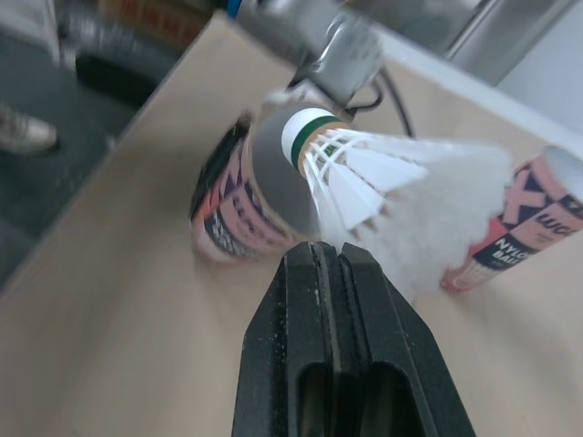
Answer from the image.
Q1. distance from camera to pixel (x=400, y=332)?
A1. Around 61 mm.

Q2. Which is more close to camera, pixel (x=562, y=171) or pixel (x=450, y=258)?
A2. Pixel (x=450, y=258).

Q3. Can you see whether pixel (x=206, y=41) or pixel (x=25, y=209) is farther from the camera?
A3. Pixel (x=25, y=209).

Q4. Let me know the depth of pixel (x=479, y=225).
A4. Around 117 mm.

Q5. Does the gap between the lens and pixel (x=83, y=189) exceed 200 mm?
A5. Yes.

